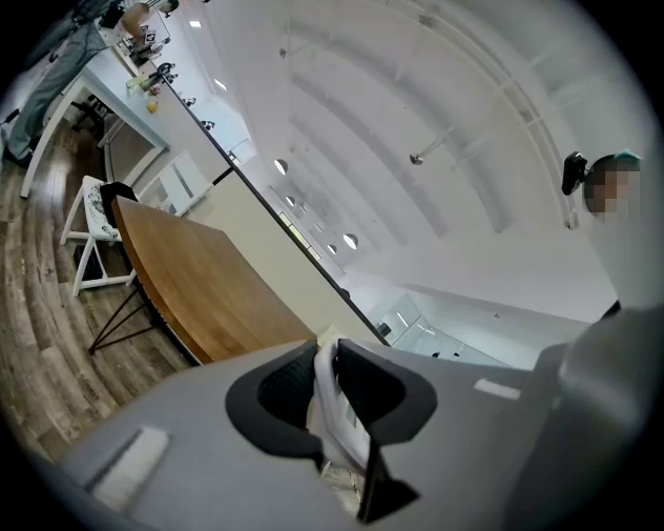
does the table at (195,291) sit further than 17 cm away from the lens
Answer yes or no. yes
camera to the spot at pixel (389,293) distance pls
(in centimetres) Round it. The camera is 417 cm from the spot at pixel (389,293).
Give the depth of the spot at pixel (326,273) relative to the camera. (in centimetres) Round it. Estimated at 87 cm.
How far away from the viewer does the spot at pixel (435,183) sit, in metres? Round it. It's 2.50 m away.
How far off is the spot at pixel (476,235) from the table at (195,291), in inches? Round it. Roughly 149 in.
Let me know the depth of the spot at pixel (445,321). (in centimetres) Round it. Looks like 351 cm.
